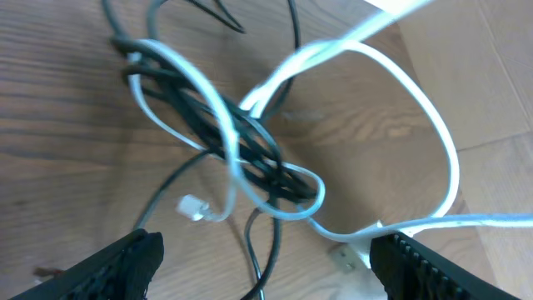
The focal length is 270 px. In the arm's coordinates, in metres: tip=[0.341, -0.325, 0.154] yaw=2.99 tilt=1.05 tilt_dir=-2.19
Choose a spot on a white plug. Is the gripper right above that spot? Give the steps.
White plug: at (191, 207)
Going straight down, the gripper lands at: (140, 259)
Gap right in the image ≈ 0.035 m
Gap up in the image ≈ 0.044 m
Image right, in the arm's axes = (cos(yaw), sin(yaw)) = (cos(2.99), sin(2.99)) = (-0.989, 0.151)
Image up, in the arm's axes = (-sin(yaw), cos(yaw)) = (-0.151, -0.989)
Move = gap right · image right + gap up · image up = 0.035 · (-0.989, 0.151) + 0.044 · (-0.151, -0.989) = (-0.041, -0.038) m
Target = tip + move = (0.341, -0.325) + (-0.041, -0.038) = (0.300, -0.363) m
Distance to move = √((-0.041)² + (-0.038)²) = 0.056 m
Lined up (within 0.02 m)? 0.056 ≥ 0.02, so no
